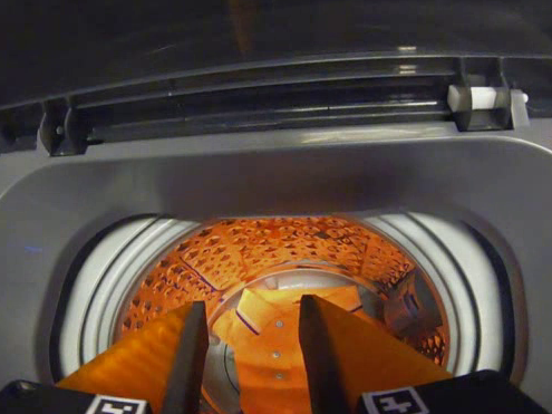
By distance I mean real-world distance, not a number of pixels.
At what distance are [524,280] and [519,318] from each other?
23 millimetres

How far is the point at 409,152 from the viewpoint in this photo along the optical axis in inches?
5.67

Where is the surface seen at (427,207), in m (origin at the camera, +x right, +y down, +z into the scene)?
(0.075, 0.002, 0.171)

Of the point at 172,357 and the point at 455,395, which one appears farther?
the point at 172,357

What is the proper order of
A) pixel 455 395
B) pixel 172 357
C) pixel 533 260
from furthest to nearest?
pixel 533 260 > pixel 172 357 > pixel 455 395

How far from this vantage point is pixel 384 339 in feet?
0.372

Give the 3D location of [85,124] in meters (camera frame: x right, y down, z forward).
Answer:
(-0.108, -0.052, 0.183)

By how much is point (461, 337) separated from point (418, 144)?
0.389 ft

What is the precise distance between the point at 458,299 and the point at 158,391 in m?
0.154

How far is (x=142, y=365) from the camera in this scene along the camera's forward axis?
98 mm

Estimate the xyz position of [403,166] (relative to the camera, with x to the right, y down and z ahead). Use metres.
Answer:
(0.056, -0.019, 0.152)

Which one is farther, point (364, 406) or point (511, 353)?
point (511, 353)

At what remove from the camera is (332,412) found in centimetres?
7.9

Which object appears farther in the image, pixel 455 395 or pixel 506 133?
pixel 506 133

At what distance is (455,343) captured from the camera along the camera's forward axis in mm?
165

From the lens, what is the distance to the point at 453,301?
17.4 cm

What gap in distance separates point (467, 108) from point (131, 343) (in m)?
0.162

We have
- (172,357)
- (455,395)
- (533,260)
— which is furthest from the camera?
(533,260)

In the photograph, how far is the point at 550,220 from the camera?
128 millimetres

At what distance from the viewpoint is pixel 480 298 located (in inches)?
6.57

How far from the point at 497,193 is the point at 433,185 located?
0.033 meters

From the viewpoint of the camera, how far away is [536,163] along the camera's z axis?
0.415ft
